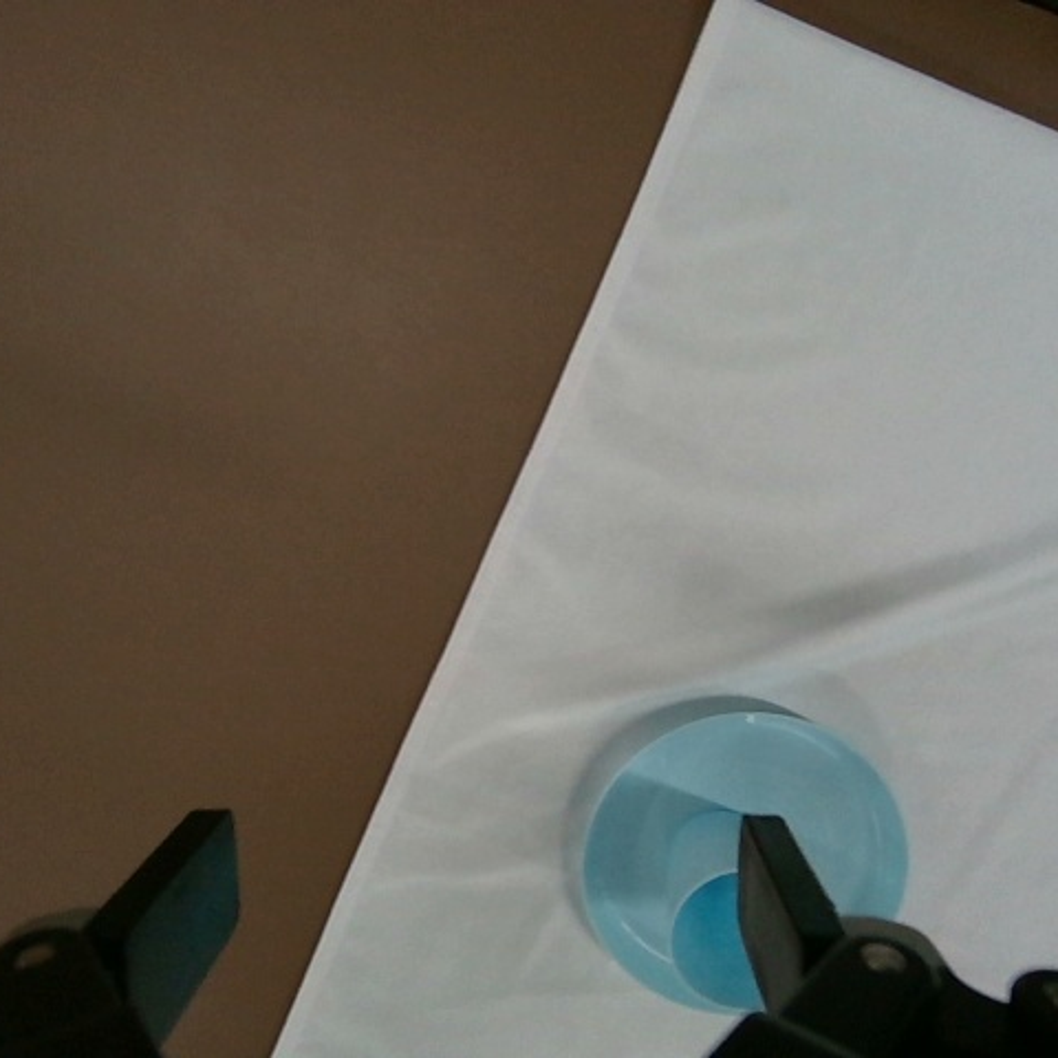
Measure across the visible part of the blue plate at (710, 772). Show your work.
True span ≈ 18.6 cm
Edges: (596, 937), (863, 756)
Span in pixels = sqrt((863 - 596)^2 + (937 - 756)^2) = 323 px
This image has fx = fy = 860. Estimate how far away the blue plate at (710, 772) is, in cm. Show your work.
Depth = focal length * true span / span in pixels = 860 * 18.6 / 323 = 49.5 cm
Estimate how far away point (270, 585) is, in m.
0.48
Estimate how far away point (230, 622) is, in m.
0.48
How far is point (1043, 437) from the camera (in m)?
0.46
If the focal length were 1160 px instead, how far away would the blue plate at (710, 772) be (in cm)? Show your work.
Depth = focal length * true span / span in pixels = 1160 * 18.6 / 323 = 66.8 cm
